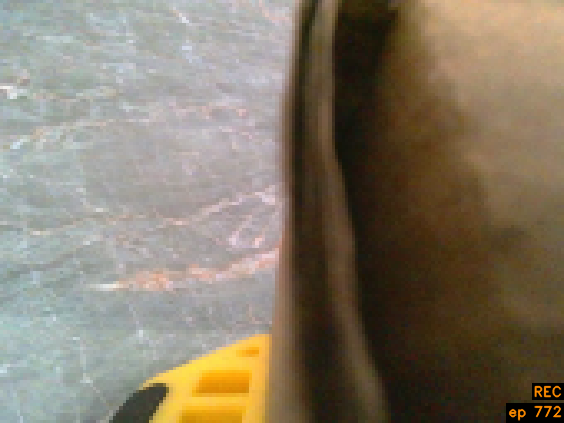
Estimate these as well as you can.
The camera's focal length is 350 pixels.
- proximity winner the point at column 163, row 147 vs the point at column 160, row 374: point at column 160, row 374
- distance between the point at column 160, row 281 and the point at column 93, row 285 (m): 0.028
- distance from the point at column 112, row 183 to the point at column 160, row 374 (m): 0.094
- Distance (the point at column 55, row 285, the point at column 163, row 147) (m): 0.091
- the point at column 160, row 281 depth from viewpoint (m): 0.161
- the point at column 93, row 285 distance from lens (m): 0.148
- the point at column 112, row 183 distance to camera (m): 0.175
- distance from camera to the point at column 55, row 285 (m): 0.143
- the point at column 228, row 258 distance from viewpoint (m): 0.180
